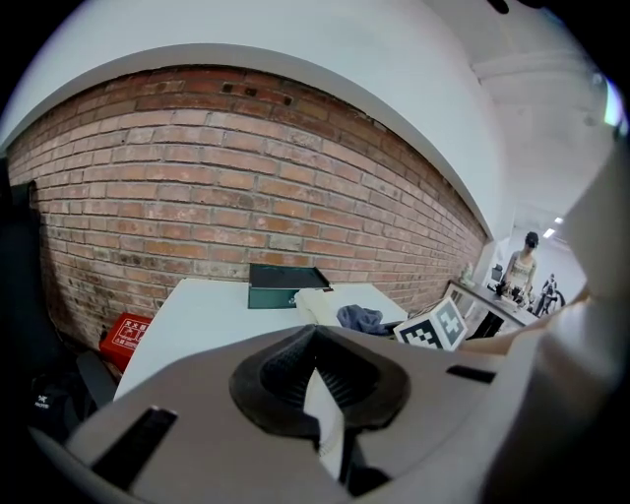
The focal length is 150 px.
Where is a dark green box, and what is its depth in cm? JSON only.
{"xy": [274, 285], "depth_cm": 40.1}
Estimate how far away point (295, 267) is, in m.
0.550
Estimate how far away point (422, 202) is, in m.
0.689
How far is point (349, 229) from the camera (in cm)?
58.1
